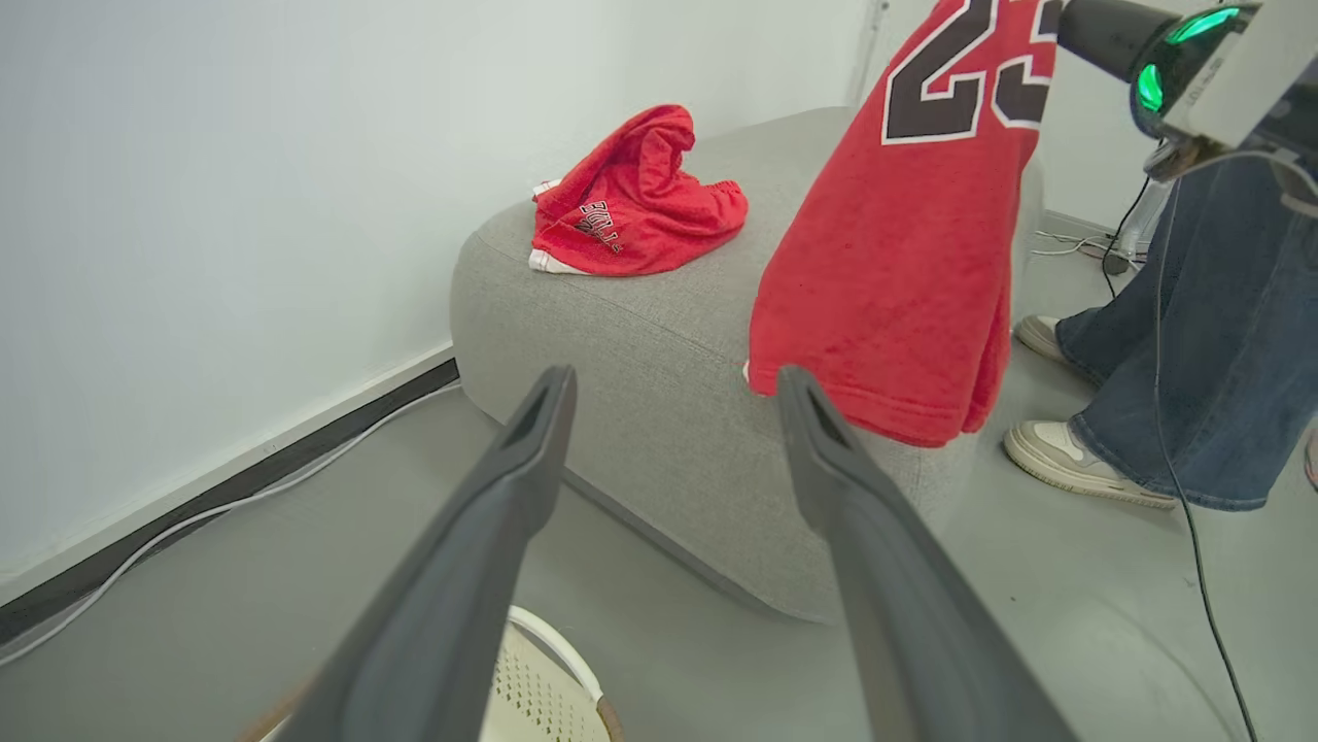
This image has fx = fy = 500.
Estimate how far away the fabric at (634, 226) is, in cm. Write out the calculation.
True size ≈ 12.3 cm
Opposite edges: (587, 156), (664, 270)
Size in pixels = √((664 − 587)² + (270 − 156)²) = 138 px
Depth = focal length × true size / size in pixels = 500 × 12.3 / 138 = 44.6 cm
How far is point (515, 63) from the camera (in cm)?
63.5
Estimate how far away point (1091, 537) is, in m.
0.604
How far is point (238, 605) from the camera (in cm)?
46.7
